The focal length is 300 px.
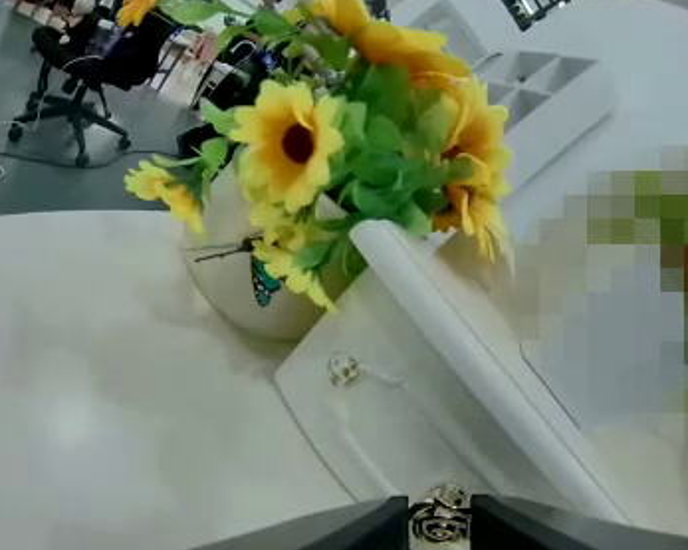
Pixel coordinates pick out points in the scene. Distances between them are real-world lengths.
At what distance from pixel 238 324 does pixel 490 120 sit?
0.166 m

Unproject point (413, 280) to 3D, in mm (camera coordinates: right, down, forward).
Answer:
(20, 1, 88)

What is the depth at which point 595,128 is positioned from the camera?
1.082 meters

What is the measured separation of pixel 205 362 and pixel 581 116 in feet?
5.381

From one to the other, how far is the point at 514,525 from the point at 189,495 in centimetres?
9.8

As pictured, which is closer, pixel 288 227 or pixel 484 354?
pixel 484 354

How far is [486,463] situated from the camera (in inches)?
2.86

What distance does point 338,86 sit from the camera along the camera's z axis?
0.118 meters

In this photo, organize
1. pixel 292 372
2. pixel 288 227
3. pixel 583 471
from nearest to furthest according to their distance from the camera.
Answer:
pixel 583 471
pixel 288 227
pixel 292 372

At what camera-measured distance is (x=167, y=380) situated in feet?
0.359

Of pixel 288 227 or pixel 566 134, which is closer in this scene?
pixel 288 227

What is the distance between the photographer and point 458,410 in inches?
3.07

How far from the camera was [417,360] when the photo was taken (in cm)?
8.6

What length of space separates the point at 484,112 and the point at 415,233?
0.091 m

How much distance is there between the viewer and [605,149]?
107.2cm

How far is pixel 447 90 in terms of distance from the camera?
0.391 ft

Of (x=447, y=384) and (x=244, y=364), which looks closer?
(x=447, y=384)

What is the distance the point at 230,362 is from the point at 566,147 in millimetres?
1579

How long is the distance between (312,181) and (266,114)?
0.023 metres

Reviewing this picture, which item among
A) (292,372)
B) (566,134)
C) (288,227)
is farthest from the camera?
(566,134)

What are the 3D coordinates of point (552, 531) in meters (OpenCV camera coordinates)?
(0.045, 0.059, 0.041)

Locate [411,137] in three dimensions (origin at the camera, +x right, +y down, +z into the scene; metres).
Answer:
(0.024, -0.055, 0.117)

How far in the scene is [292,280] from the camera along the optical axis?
10.1 centimetres
